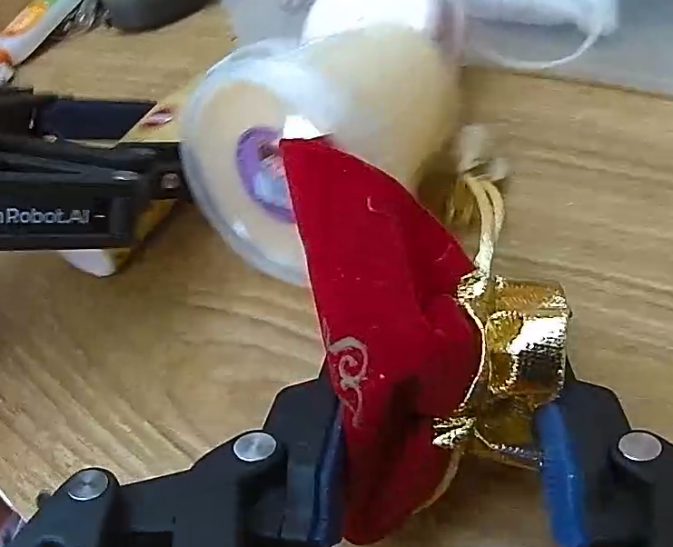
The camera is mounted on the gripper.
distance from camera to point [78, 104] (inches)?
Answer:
About 8.5in.
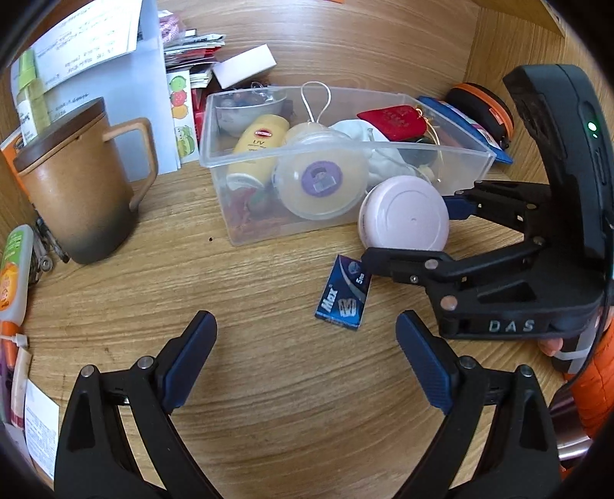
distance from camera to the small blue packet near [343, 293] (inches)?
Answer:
About 5.5in.
